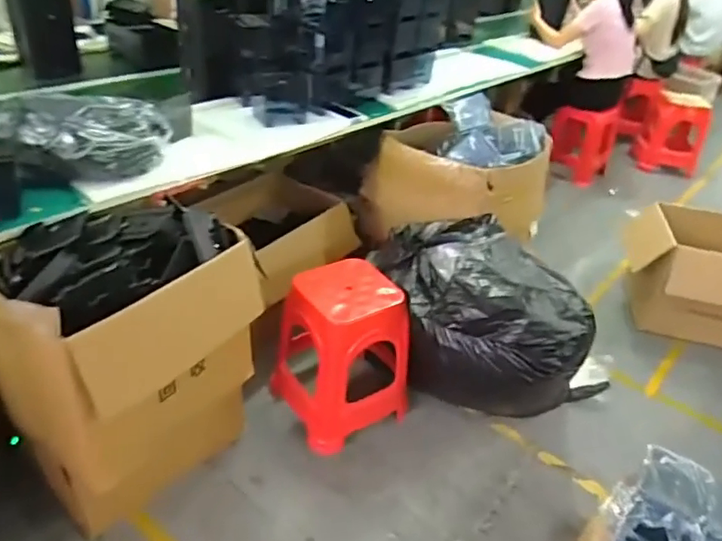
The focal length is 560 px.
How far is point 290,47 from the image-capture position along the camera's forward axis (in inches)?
87.32

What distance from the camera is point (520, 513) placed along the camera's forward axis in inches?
66.64

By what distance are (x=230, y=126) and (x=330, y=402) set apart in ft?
3.409

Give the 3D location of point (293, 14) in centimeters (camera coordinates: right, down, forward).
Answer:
(-26.2, -99.7, 216.8)

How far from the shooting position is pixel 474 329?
1576 mm

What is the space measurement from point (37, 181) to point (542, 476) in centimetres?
166.9

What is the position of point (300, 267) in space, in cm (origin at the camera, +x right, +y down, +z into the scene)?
(-23.8, -1.3, 219.4)

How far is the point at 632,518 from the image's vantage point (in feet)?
4.208

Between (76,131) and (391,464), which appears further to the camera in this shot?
(391,464)

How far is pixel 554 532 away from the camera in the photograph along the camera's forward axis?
5.382 ft

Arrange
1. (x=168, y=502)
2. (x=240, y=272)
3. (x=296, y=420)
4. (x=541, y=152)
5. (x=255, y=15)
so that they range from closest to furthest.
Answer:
1. (x=240, y=272)
2. (x=168, y=502)
3. (x=296, y=420)
4. (x=255, y=15)
5. (x=541, y=152)

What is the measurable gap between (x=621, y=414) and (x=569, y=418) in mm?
180

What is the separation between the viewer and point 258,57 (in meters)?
2.211

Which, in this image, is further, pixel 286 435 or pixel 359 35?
pixel 359 35

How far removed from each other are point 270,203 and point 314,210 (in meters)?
0.217

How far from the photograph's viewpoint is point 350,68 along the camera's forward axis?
7.499 feet

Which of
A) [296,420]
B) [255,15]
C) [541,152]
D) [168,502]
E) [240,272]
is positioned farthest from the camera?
[541,152]

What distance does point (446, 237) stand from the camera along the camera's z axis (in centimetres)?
180.6

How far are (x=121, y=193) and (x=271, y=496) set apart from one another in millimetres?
984

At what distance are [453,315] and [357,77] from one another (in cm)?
123.1

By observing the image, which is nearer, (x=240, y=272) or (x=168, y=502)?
(x=240, y=272)

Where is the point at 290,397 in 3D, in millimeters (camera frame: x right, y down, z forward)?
(-230, 416, 1821)

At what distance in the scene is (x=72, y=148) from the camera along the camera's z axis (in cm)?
139.1
